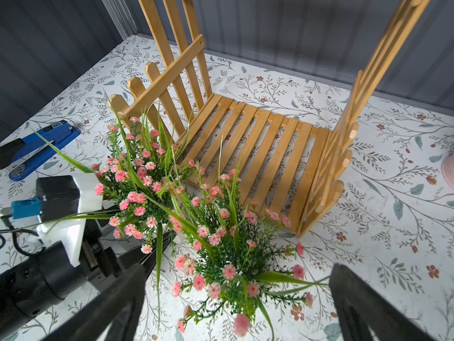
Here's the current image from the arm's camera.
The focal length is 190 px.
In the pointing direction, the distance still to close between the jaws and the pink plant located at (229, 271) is 38 millimetres.
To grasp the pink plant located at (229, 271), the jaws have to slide left.
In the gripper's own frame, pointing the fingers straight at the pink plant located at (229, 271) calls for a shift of 11 millimetres to the left and 47 millimetres down.
